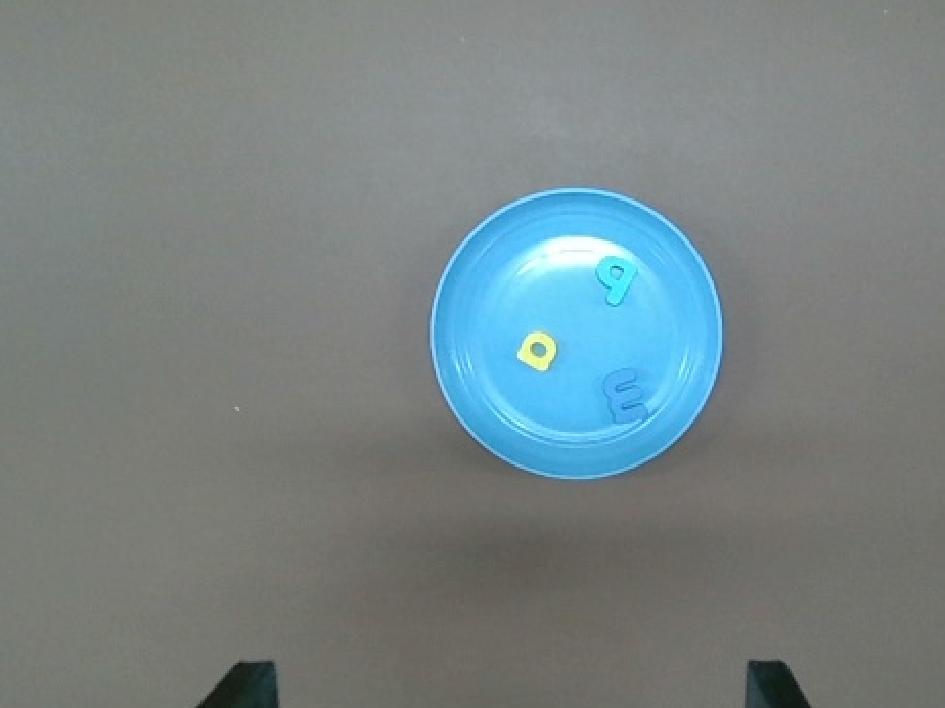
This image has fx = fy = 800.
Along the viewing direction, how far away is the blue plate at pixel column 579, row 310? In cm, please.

56

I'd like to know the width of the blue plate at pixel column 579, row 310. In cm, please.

20

